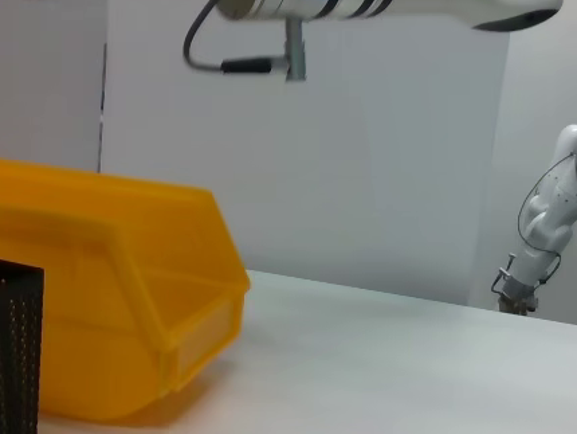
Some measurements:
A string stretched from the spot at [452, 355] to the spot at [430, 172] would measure 0.232 metres.
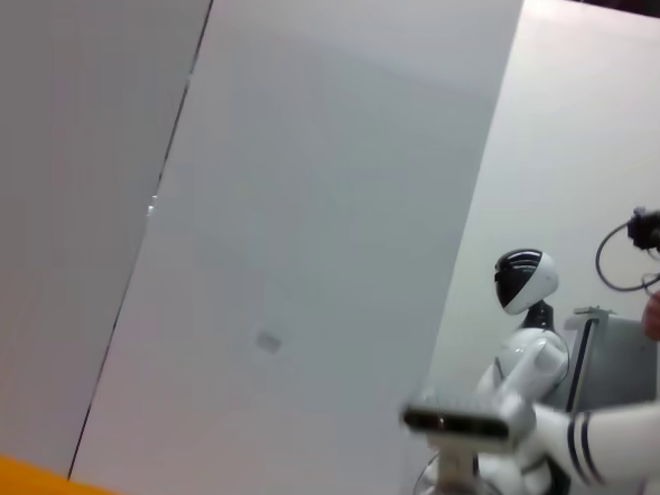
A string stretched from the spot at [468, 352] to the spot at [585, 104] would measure 1.098 metres.
